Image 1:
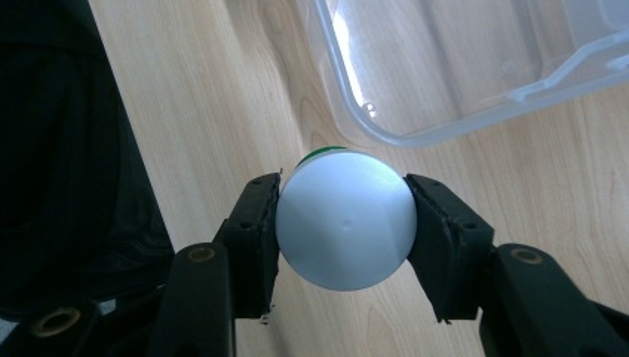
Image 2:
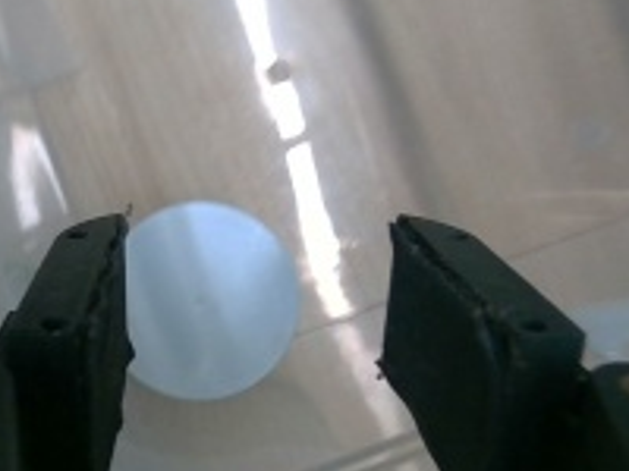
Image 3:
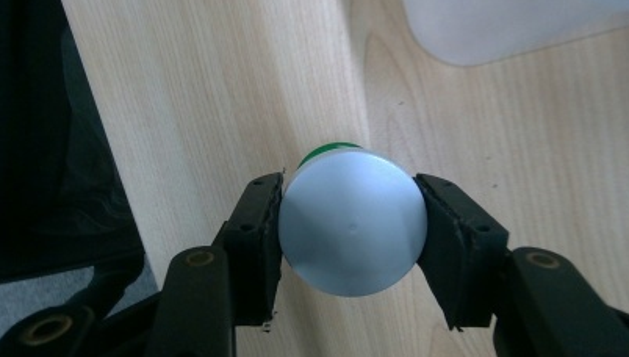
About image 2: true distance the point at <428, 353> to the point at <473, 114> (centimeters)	12.9
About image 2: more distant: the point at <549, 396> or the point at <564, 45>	point at <564, 45>
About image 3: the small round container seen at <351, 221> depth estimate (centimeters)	8.4
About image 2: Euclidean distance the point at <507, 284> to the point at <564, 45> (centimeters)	14.7
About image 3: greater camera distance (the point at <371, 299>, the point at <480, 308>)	point at <371, 299>
